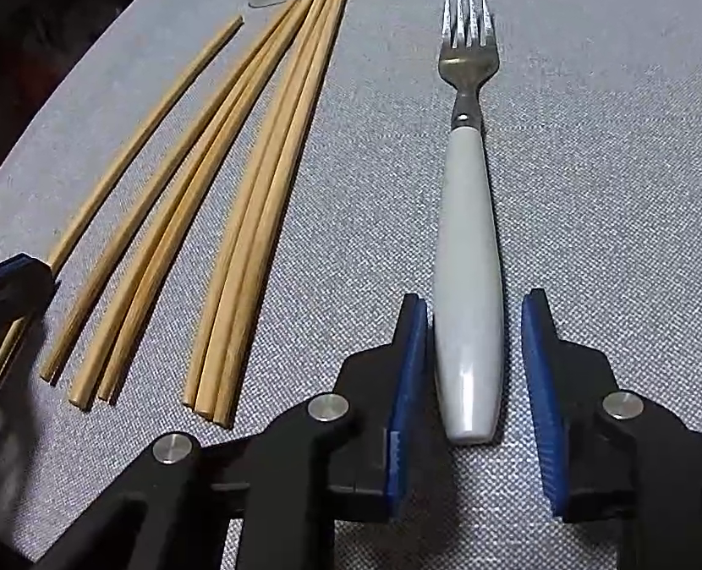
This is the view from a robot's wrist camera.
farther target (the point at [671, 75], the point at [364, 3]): the point at [364, 3]
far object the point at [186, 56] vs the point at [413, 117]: the point at [186, 56]
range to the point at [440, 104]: 18.5 centimeters
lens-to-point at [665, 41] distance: 16.7 centimeters
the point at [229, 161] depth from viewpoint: 20.4 centimeters
